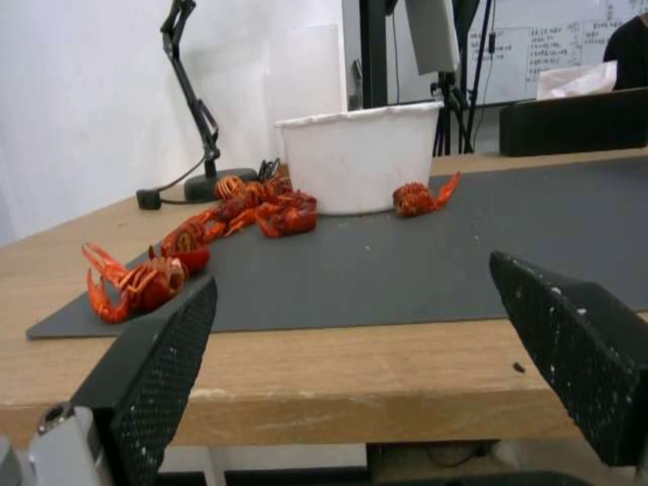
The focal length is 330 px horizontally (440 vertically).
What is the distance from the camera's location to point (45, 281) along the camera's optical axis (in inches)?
13.12

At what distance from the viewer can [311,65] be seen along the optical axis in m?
0.70

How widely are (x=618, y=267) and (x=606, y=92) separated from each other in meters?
0.52

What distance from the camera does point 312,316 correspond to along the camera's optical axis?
216 mm

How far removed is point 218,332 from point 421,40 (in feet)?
4.90

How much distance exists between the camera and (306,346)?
0.19 metres

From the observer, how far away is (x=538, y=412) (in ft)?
0.48

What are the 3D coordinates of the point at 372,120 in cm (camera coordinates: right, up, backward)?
(5.3, 10.2, -35.5)

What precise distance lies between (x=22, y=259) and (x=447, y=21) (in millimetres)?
1240

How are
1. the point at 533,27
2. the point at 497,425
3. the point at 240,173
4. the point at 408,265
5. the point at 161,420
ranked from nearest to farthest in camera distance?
the point at 161,420, the point at 497,425, the point at 408,265, the point at 240,173, the point at 533,27

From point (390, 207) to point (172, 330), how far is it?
0.33 meters

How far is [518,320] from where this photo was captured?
0.342 feet

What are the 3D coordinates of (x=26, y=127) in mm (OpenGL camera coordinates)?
(-740, 225, -820)

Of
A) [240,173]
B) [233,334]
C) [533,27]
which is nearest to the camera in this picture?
[233,334]

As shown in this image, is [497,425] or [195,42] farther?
[195,42]

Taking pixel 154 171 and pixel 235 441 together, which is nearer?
pixel 235 441

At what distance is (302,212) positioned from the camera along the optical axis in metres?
0.36

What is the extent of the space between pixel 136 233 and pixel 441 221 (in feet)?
1.30

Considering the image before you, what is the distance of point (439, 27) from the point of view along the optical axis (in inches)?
47.84

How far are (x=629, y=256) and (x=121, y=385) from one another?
31.4 centimetres

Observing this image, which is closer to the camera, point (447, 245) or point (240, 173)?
point (447, 245)

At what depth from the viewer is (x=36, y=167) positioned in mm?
845

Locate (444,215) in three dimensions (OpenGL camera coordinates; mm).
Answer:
(135, 26, -367)
